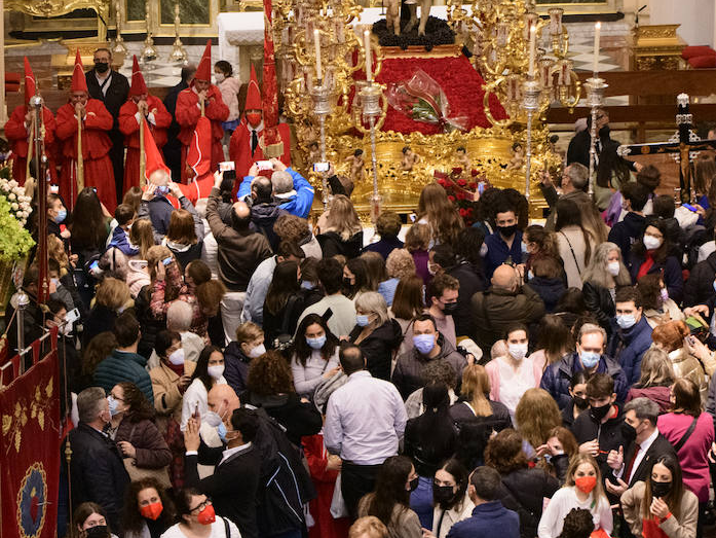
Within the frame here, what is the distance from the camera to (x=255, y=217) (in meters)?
14.0

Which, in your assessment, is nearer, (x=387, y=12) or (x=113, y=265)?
(x=113, y=265)

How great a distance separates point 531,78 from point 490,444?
7.25m

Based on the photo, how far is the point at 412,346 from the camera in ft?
37.6

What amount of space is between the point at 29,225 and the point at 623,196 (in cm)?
466

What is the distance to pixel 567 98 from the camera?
1809cm

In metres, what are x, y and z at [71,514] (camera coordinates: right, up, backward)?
(-1.49, -1.27, -9.86)

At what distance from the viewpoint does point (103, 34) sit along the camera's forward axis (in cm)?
2474

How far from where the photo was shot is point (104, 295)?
12.3m

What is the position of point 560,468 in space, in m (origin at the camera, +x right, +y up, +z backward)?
(1.11, -1.10, -10.35)

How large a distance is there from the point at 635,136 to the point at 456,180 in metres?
3.81

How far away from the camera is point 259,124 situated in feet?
58.5

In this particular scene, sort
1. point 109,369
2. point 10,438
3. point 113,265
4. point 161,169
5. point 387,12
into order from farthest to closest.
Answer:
point 387,12
point 161,169
point 113,265
point 109,369
point 10,438

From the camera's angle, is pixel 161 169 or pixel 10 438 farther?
pixel 161 169

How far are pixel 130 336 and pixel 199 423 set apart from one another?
78cm

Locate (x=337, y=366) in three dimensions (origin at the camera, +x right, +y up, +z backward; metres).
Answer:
(-0.12, -0.59, -11.48)

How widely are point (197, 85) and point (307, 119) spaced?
1.54m

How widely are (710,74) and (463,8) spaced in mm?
2743

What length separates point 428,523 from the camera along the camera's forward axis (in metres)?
10.3

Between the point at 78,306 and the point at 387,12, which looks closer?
the point at 78,306

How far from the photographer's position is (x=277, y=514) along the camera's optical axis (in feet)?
33.4

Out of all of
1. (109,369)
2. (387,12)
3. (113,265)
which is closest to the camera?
(109,369)

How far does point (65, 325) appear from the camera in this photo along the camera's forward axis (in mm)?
11741
